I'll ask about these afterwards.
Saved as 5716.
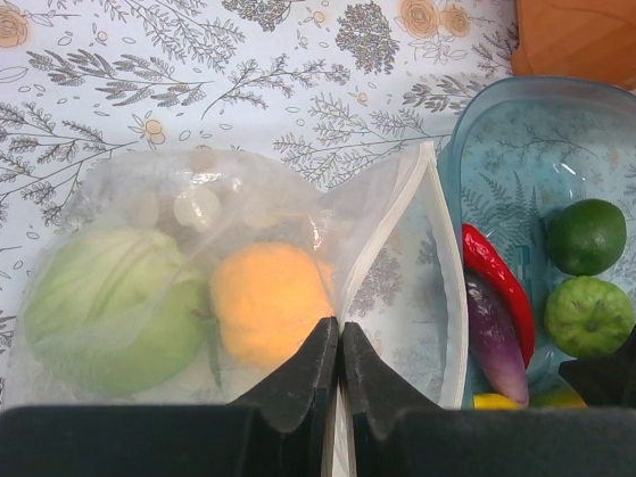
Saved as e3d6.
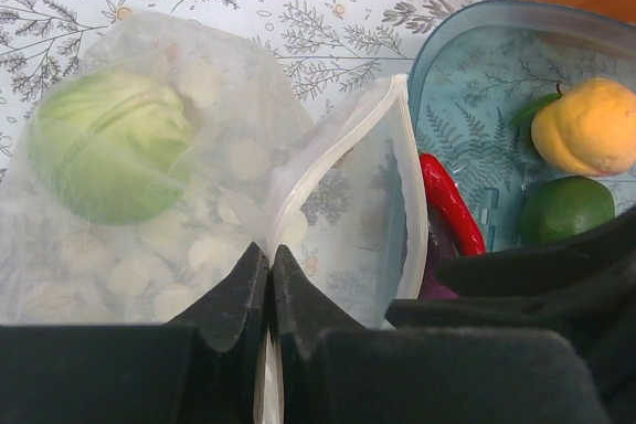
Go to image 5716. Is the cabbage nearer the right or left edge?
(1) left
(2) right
(1) left

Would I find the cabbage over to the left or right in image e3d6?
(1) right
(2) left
(2) left

